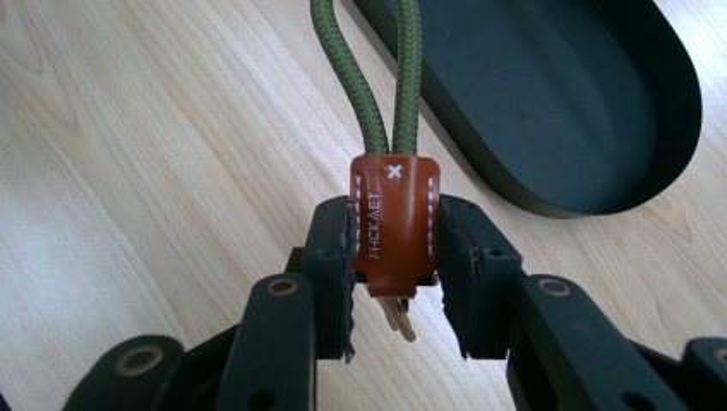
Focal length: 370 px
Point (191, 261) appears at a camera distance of 21.0 centimeters.
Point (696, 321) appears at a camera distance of 24.4 centimeters.
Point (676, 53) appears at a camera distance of 24.0 centimeters.
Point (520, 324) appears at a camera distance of 7.1 centimeters.
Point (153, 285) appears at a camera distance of 20.6 centimeters.
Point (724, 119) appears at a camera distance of 26.9 centimeters.
